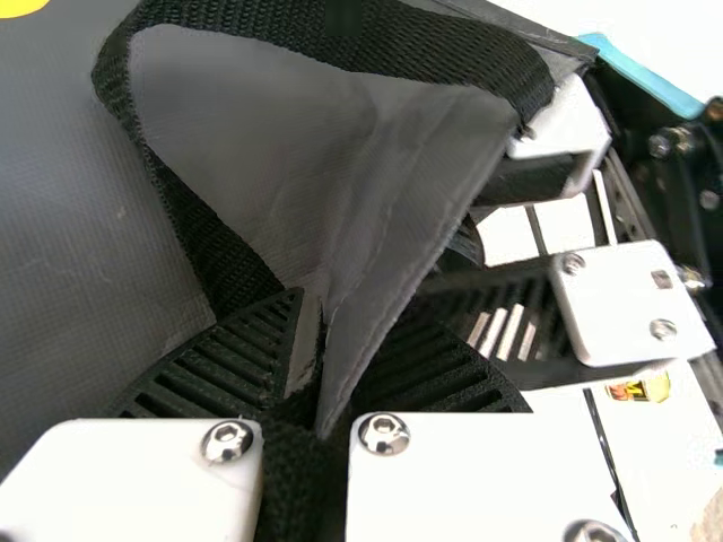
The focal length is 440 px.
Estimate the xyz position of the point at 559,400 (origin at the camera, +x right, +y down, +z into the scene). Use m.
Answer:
(0.210, 0.144, 0.464)

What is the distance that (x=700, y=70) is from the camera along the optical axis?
0.60 metres

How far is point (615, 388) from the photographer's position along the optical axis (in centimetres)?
50.5

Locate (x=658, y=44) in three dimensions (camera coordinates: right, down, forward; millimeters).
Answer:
(430, -319, 632)

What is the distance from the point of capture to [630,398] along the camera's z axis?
501 millimetres

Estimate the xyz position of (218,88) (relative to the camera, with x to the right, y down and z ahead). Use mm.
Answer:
(-58, -71, 177)

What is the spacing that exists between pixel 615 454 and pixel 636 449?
1.85 inches

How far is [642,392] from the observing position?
0.49m

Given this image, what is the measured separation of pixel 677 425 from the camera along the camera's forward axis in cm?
58.4

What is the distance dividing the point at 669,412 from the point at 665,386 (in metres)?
0.10

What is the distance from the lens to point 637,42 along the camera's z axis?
2.133 feet

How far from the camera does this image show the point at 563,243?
20.92 inches

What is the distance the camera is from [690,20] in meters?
0.60

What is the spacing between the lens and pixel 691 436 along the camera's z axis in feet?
1.97
